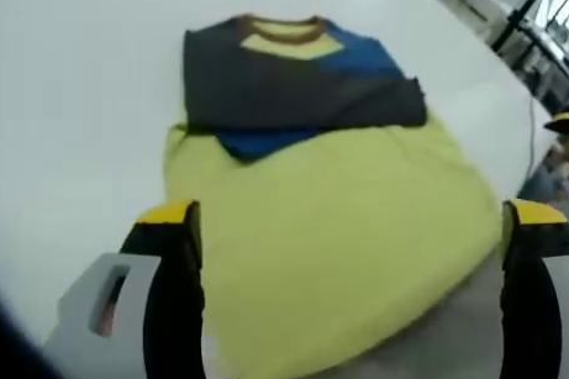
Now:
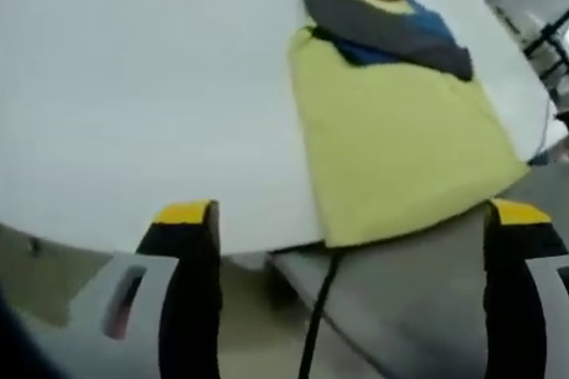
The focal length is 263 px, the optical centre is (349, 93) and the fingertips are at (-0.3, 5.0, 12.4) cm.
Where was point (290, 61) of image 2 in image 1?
[164, 172]
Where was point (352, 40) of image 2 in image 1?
[242, 125]
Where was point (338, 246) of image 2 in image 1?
out of view
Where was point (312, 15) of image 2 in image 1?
[187, 105]
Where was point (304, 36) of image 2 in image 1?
[176, 138]
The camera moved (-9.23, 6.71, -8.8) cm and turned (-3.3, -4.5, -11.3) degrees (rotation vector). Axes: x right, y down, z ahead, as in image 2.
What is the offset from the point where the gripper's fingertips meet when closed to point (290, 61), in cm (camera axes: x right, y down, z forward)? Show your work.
In image 1: (164, 172)
Lens distortion: too large to triangulate
Depth ≈ 27.7 cm
Right of the camera ≈ -6.4 cm
Down from the camera ≈ -3.5 cm
From the fingertips = (right, down, depth) − fingertips = (-6.4, -3.5, 27.7) − (-0.3, 5.0, 12.4) = (-6.1, -8.5, 15.3) cm
Between the fingers? no
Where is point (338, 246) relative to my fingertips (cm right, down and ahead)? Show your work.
In image 1: out of view, so can't triangulate
Depth ≈ 18.1 cm
Right of the camera ≈ -0.8 cm
Down from the camera ≈ 12.0 cm
From the fingertips = (right, down, depth) − fingertips = (-0.8, 12.0, 18.1) − (-0.3, 5.0, 12.4) = (-0.5, 7.0, 5.7) cm
Between the fingers? no
